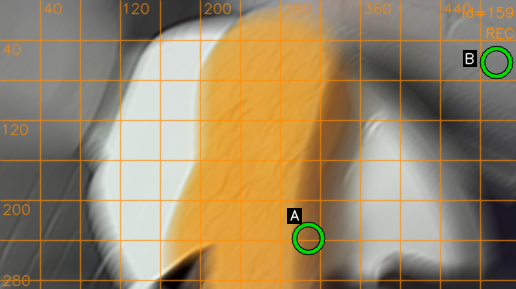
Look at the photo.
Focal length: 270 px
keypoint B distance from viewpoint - 7.6 inches
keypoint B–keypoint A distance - 7.3 inches
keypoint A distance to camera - 7.6 inches
